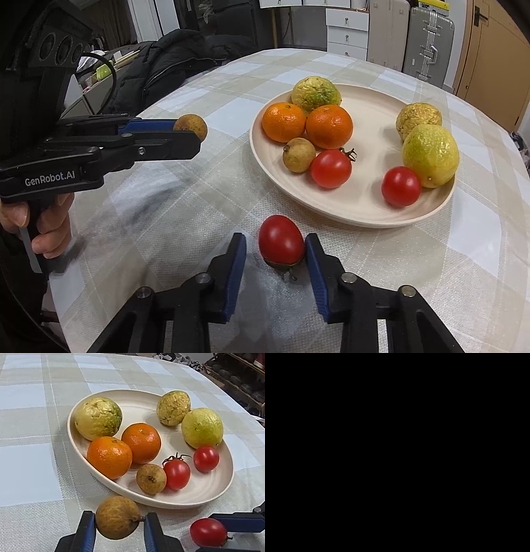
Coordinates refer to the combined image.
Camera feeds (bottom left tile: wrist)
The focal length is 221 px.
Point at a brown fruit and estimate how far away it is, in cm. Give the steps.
Pixel: (116, 522)
Opposite edges: (100, 533), (133, 501)
Apparent span = √((133 - 100)² + (533 - 501)²) = 46 px
True span ≈ 2.5 cm
Distance = focal length × true span / apparent span = 221 × 2.5 / 46 = 12.0 cm
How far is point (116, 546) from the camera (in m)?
0.16
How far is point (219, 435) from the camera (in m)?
0.24
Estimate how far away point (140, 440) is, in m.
0.21
